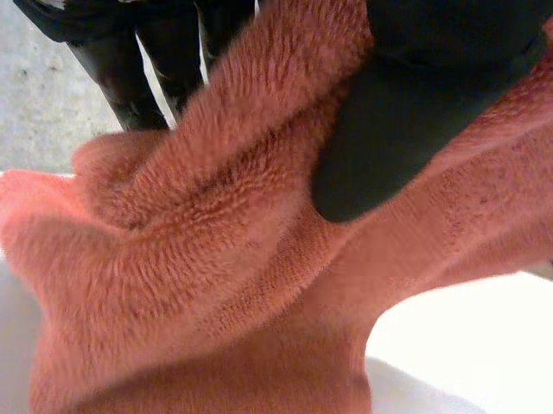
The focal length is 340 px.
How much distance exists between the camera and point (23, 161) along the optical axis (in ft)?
1.741

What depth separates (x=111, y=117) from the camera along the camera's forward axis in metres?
0.609

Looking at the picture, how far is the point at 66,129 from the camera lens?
1.842 feet

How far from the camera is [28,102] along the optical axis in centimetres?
51.4

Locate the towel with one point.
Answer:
[217, 285]

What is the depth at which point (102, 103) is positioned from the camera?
0.591m

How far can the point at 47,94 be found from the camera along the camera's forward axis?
52.9 centimetres

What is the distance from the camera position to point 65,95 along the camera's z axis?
54.7 cm
